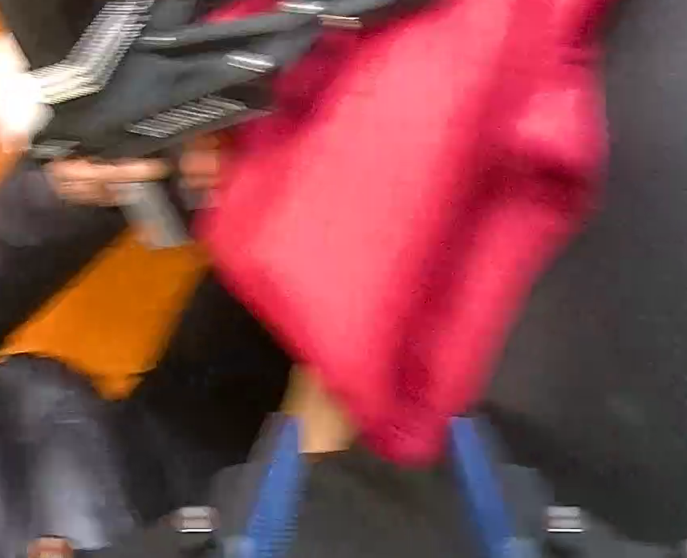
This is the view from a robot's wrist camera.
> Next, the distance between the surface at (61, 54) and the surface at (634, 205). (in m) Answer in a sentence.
The 3D distance between the surface at (61, 54) and the surface at (634, 205) comes to 0.192 metres.
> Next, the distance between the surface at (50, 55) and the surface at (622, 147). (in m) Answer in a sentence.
The 3D distance between the surface at (50, 55) and the surface at (622, 147) comes to 0.192 metres.
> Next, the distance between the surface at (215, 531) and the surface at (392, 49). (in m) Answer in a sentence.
The 3D distance between the surface at (215, 531) and the surface at (392, 49) comes to 0.146 metres.
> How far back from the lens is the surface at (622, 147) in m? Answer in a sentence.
The camera is separated from the surface at (622, 147) by 0.130 metres.
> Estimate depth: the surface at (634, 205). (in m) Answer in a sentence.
The distance from the camera to the surface at (634, 205) comes out to 0.126 metres.
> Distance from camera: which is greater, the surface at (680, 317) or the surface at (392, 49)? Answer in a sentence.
Between the surface at (392, 49) and the surface at (680, 317), the one that lies farther from the camera is the surface at (392, 49).
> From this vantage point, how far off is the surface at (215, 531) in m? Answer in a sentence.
Seen from the camera, the surface at (215, 531) lies at a depth of 0.074 metres.
